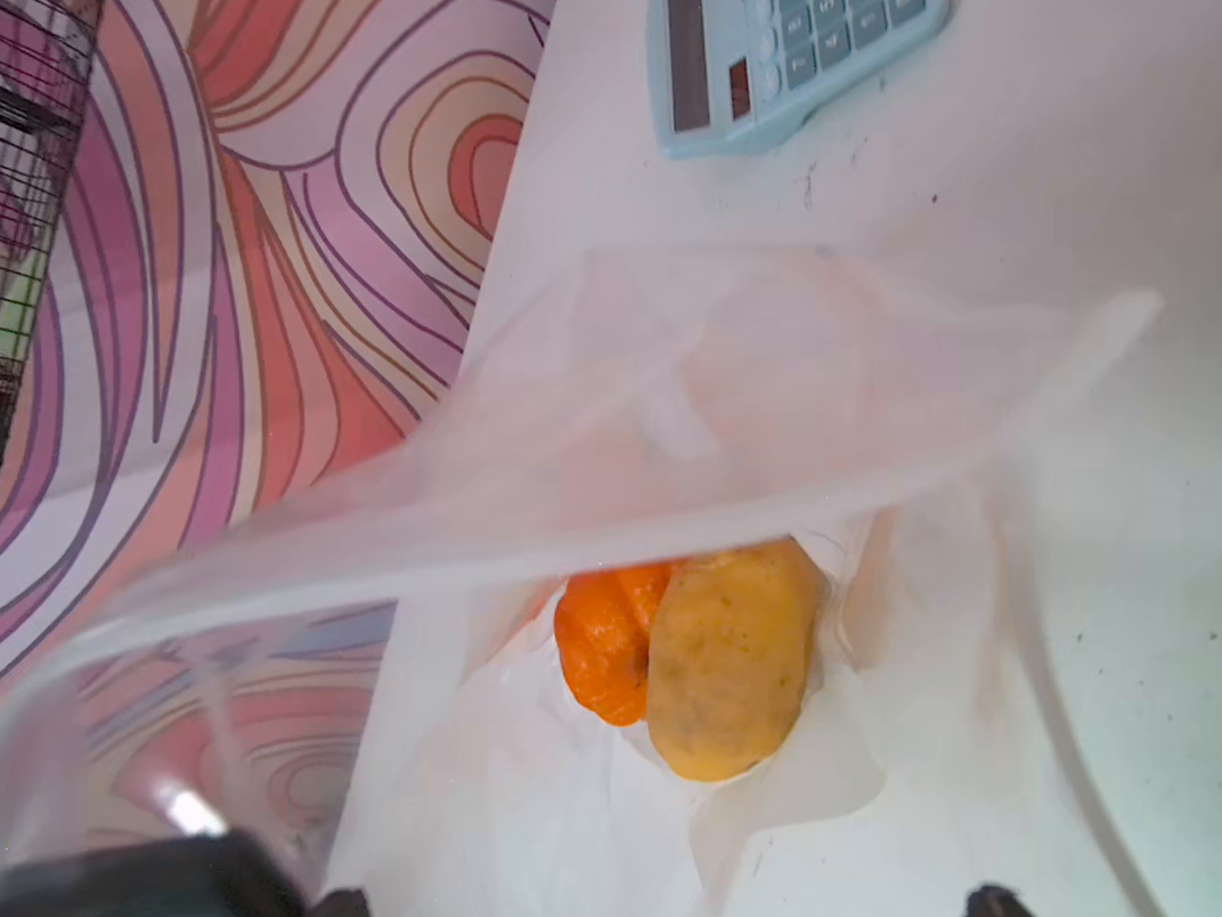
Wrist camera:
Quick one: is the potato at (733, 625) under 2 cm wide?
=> No.
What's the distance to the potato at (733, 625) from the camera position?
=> Around 27.1 cm.
